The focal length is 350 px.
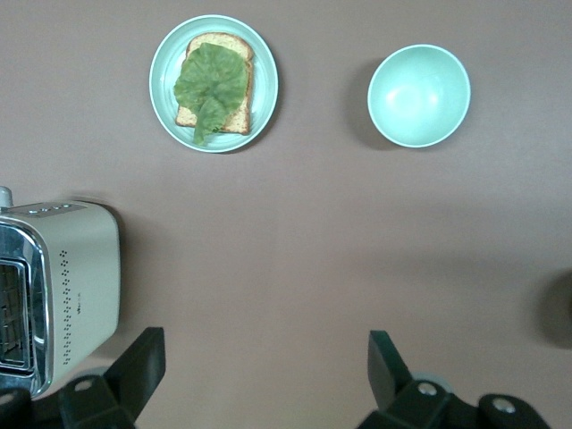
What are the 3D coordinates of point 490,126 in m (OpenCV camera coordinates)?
(0.302, -0.138, 0.515)

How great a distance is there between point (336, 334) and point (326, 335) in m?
0.017

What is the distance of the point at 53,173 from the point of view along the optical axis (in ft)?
1.948

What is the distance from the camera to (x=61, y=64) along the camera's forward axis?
0.562m

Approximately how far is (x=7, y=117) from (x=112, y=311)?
1.231ft

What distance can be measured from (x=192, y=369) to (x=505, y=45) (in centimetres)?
73.2

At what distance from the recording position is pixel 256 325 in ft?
1.984

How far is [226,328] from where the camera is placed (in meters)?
0.611

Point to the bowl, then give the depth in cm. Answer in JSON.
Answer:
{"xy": [418, 95], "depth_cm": 50.4}

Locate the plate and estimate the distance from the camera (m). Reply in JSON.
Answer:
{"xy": [264, 82], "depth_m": 0.526}

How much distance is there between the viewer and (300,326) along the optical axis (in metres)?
0.596

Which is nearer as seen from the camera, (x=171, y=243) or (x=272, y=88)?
(x=272, y=88)

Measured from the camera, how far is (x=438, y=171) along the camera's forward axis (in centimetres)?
53.2

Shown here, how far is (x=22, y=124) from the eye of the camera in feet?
1.918

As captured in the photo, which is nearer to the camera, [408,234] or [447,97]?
[447,97]

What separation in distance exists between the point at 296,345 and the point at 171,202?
327mm

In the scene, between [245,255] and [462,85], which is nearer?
[462,85]

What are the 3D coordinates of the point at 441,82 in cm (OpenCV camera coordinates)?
(21.7, -19.2, 48.7)

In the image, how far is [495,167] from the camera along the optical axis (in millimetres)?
523
